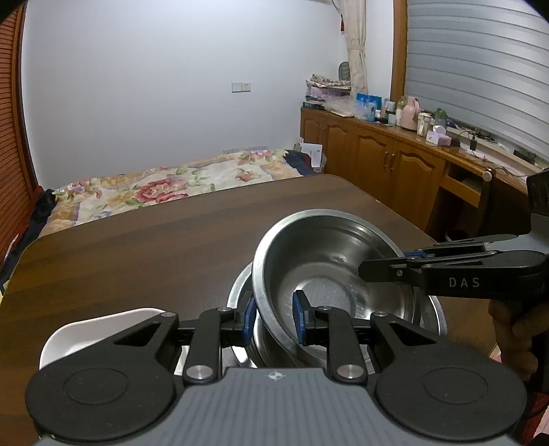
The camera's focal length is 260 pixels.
What is the true 3D distance from the spot at pixel (383, 189) to the spot at pixel (396, 187)? -> 11.1 cm
how far is it the spot at pixel (199, 263) to the spot at pixel (142, 293) -> 7.7 cm
Where in the image can you see the white dish? -> (86, 330)
Report the depth value at the wall at (137, 103). -> 150.5 cm
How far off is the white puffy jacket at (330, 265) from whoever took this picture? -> no white puffy jacket visible
If you measured straight from the spot at pixel (165, 280) to the steel bowl at (329, 260) with a ruler, what would you get? -> 17.7 cm
